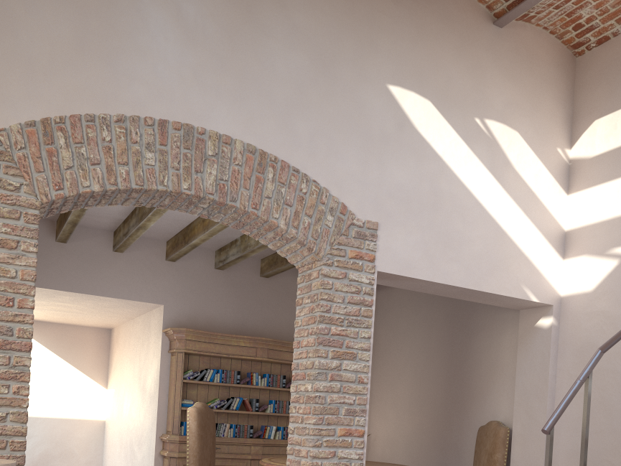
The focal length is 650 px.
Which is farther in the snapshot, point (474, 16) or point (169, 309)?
point (169, 309)

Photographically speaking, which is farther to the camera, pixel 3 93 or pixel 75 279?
pixel 75 279

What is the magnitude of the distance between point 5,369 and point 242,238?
11.0 feet

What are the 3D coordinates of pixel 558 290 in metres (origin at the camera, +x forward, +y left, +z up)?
(5.59, -2.11, -0.47)

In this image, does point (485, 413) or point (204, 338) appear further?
point (204, 338)

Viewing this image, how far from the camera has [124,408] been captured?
318 inches

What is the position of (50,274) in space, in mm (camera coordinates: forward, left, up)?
(6512, 2514, -406)

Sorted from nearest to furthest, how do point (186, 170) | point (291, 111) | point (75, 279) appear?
point (186, 170), point (291, 111), point (75, 279)

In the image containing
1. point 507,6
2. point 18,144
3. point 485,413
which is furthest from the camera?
point 485,413

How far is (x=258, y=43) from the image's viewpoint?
4.69 metres

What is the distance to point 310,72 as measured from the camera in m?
4.84

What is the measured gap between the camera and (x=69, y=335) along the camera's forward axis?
30.2 ft

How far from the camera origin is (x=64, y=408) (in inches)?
351

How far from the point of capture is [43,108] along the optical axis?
3960 millimetres

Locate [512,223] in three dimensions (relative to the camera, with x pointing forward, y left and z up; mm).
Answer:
(5473, -1644, 72)

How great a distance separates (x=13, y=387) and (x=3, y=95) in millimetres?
1561

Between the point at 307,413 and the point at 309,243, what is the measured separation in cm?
116

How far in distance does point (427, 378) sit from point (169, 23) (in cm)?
429

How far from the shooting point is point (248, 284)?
7.44 meters

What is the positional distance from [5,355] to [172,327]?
11.3ft

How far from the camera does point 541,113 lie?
5.84 metres

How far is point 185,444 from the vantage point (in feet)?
20.9

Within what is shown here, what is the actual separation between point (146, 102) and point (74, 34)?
1.62 ft
